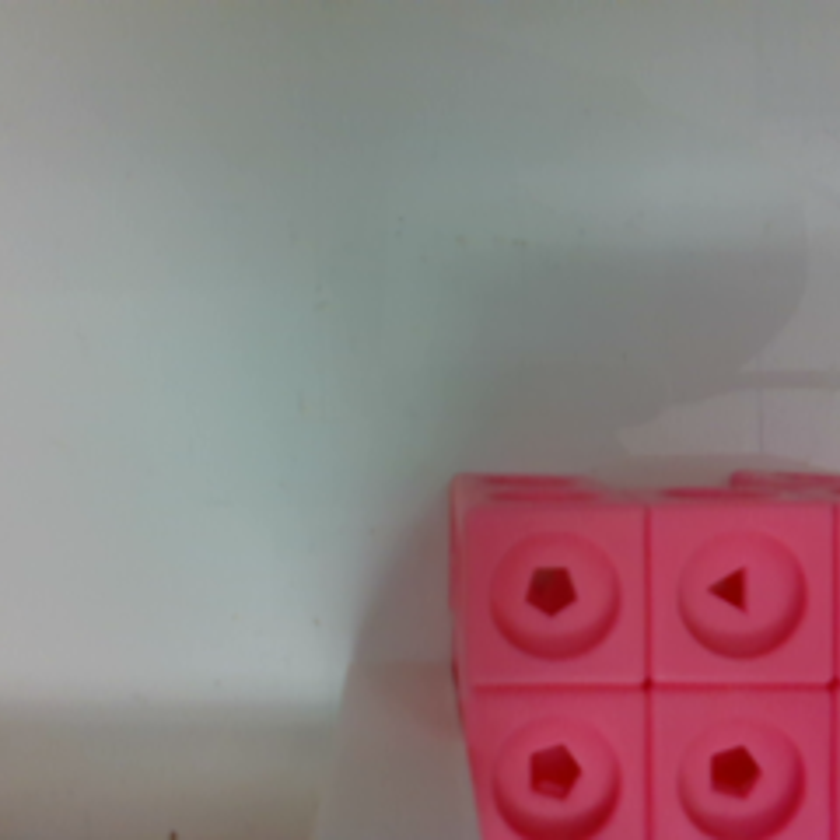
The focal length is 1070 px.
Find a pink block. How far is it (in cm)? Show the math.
Pixel: (740, 761)
Edge pixels: (652, 764), (827, 764)
Size in pixels = 827 − 652 = 175 px
Physical size ≈ 1.8 cm
Distance from the camera = focal length × physical size / size in pixels = 1070 × 1.8 / 175 = 11.0 cm
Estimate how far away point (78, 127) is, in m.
0.146
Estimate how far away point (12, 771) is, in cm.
14.9
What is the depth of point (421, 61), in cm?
14.7
